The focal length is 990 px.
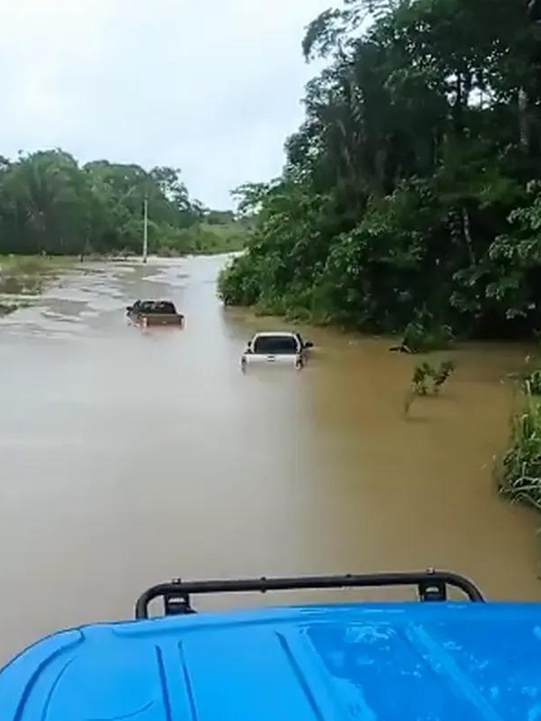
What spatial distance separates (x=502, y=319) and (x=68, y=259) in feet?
182

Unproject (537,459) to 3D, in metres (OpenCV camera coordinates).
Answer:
(2.19, 0.82, 8.22)

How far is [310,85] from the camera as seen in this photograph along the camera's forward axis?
80.9 ft

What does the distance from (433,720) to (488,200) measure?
17906 mm

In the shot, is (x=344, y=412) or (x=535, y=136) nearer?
(x=344, y=412)

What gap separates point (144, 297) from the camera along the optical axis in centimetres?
3783

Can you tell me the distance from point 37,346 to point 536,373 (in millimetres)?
12160

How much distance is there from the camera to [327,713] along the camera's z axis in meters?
1.68

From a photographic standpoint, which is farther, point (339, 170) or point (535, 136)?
point (339, 170)

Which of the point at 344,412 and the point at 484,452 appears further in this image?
the point at 344,412

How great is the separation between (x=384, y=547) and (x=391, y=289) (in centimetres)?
1515

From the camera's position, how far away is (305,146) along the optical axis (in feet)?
86.1

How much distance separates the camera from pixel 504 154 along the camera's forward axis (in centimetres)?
1986

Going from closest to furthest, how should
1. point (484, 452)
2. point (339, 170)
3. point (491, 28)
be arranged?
point (484, 452) < point (491, 28) < point (339, 170)

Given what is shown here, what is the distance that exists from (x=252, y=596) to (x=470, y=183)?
1545 centimetres

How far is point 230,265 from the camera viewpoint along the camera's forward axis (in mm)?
38097

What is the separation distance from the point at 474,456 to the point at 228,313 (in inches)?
887

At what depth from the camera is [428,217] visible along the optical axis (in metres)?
20.6

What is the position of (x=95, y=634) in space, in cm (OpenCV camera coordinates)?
(-38, 59, 212)

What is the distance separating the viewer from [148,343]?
885 inches

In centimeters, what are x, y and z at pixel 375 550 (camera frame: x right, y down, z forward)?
(75, 136, 711)

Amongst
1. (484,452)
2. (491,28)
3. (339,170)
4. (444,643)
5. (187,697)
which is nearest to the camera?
(187,697)

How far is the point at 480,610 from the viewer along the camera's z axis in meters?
2.30
